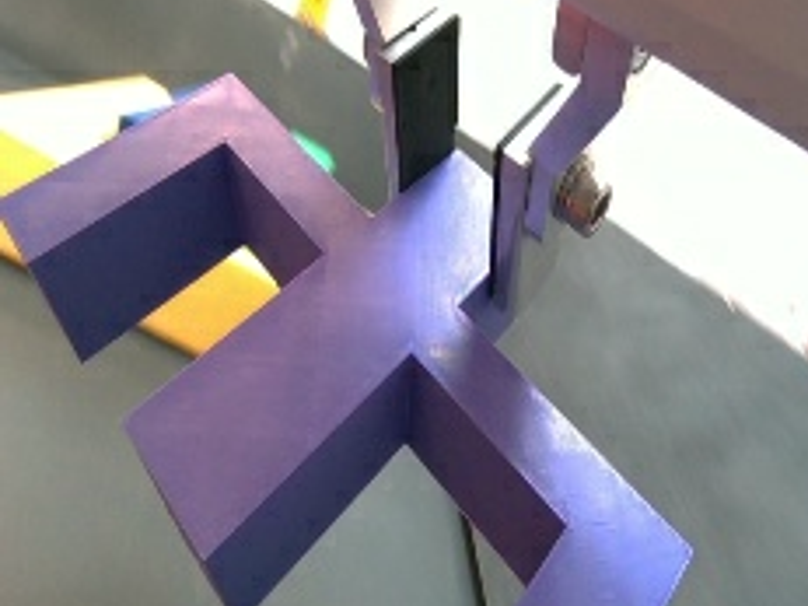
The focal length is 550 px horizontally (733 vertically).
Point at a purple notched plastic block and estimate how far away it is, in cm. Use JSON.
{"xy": [369, 348], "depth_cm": 12.1}
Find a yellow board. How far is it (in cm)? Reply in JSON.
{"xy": [194, 320], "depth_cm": 31.1}
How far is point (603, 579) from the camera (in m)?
0.10
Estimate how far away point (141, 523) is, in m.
0.22
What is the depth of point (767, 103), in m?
0.07
